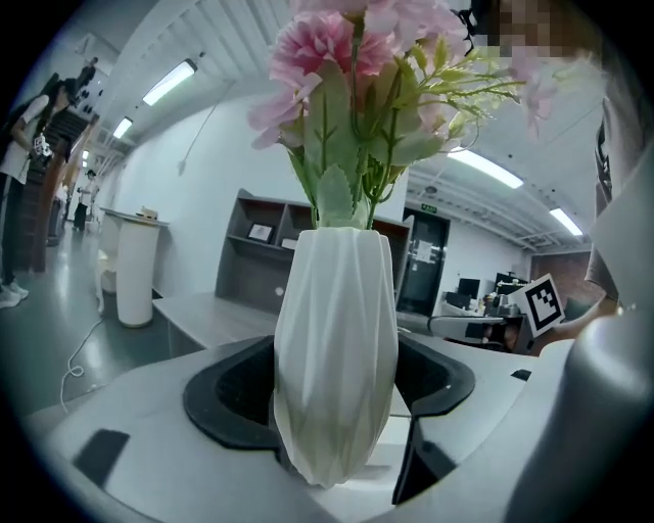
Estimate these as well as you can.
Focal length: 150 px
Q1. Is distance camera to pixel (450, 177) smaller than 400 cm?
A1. Yes.

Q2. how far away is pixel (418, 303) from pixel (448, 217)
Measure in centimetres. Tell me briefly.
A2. A string stretched from pixel (448, 217) to pixel (418, 303) would measure 210 cm.

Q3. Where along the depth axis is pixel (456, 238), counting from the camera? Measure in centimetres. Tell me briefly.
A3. Pixel (456, 238) sits 299 cm from the camera.

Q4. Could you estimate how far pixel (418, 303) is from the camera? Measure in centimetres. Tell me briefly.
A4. The distance from the camera to pixel (418, 303) is 316 cm.

